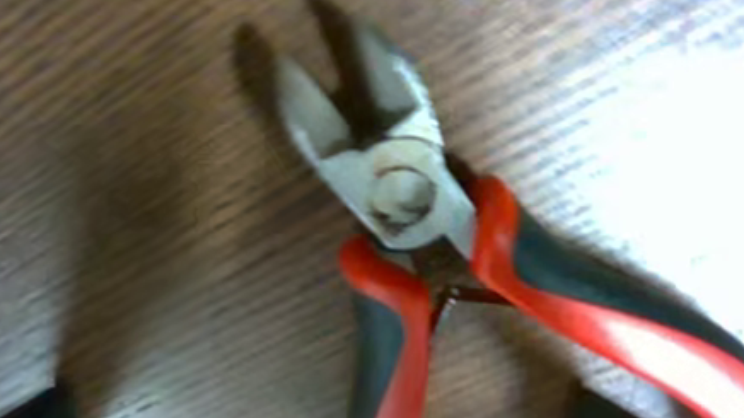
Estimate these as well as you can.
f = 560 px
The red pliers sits 4.9cm from the gripper's fingertips.
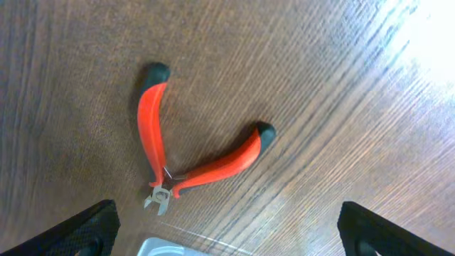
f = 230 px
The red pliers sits 7.9cm from the gripper's fingertips.
